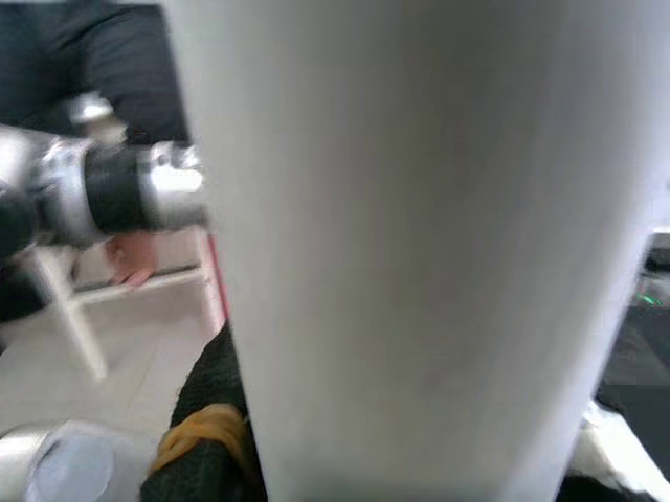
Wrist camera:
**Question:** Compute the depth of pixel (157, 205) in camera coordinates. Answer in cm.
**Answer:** 24.1

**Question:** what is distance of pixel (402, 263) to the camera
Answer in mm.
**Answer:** 46

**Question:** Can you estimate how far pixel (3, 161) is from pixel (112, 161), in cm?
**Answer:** 4.9

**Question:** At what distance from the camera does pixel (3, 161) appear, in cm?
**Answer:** 21.8

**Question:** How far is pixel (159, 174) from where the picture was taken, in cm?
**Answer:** 24.0

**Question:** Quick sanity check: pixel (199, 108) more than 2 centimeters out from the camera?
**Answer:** yes

